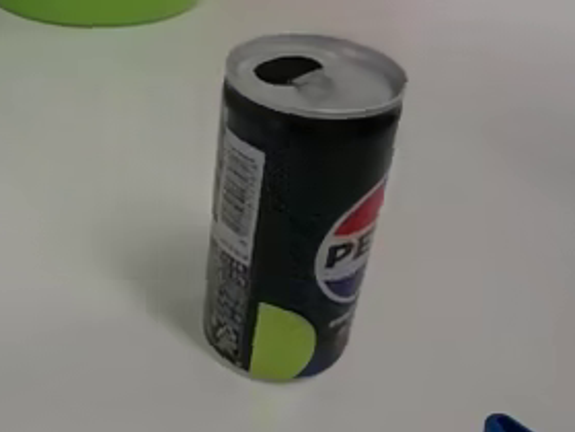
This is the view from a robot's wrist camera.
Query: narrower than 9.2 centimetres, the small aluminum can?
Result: yep
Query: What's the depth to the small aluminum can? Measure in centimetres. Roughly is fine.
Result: The picture puts the small aluminum can at a depth of 23 centimetres.
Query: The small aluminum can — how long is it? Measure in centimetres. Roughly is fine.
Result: Based on the photo, the length of the small aluminum can is estimated at 11 centimetres.
